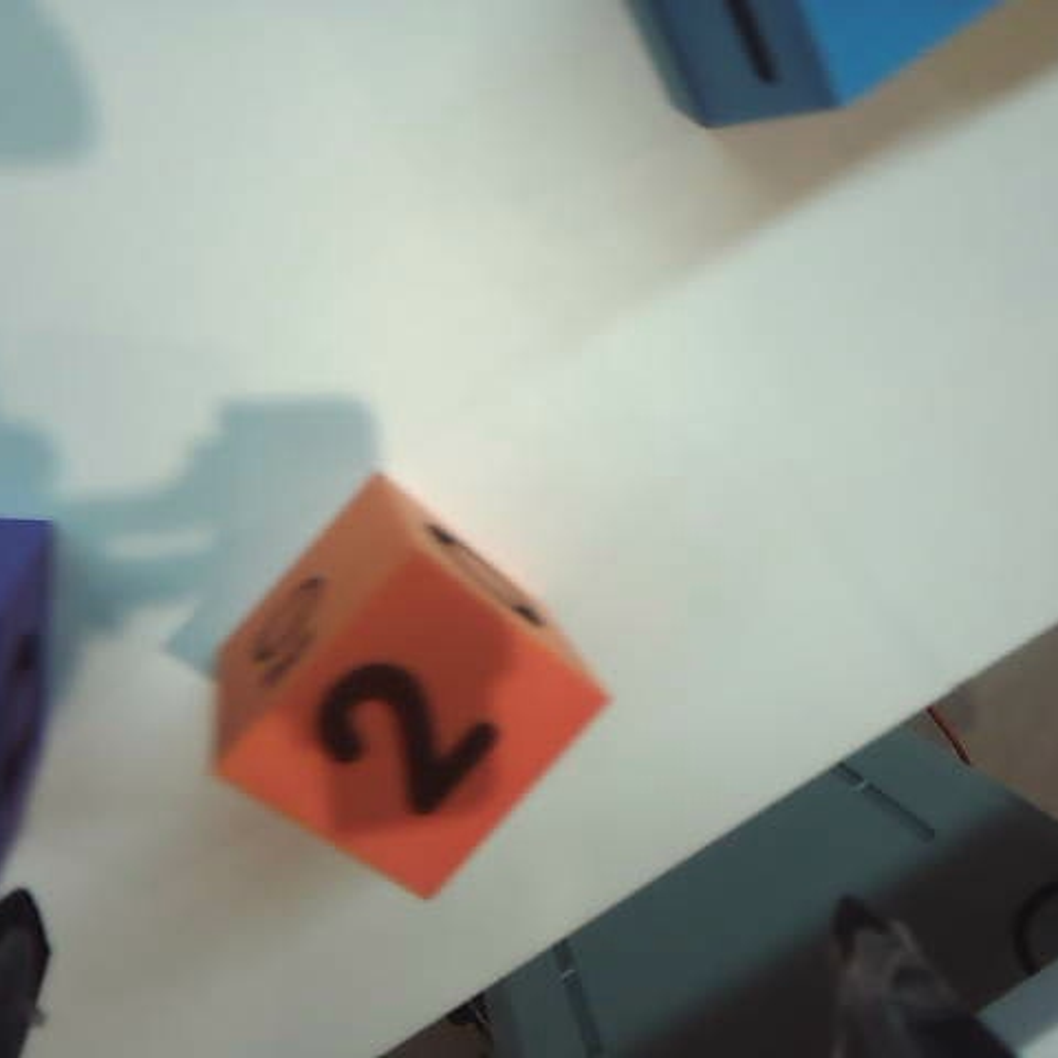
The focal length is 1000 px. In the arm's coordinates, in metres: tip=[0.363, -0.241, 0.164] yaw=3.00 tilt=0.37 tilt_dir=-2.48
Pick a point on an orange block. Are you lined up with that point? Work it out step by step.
Orange block: at (406, 691)
Spot straight below the gripper: (354, 647)
Gap right in the picture ≈ 0.008 m
Gap up in the picture ≈ -0.009 m
Picture right, in the arm's axes = (cos(yaw), sin(yaw)) = (cos(3.00), sin(3.00)) = (-0.990, 0.141)
Picture up, in the arm's axes = (-sin(yaw), cos(yaw)) = (-0.141, -0.990)
Move = gap right × picture right + gap up × picture up = 0.008 × (-0.990, 0.141) + (-0.009) × (-0.141, -0.990) = (-0.007, 0.010) m
Target = tip + move = (0.363, -0.241) + (-0.007, 0.010) = (0.356, -0.231) m
Length of the move = √((-0.007)² + 0.010²) = 0.012 m
Lined up (within 0.02 m)? 0.012 < 0.02, so yes
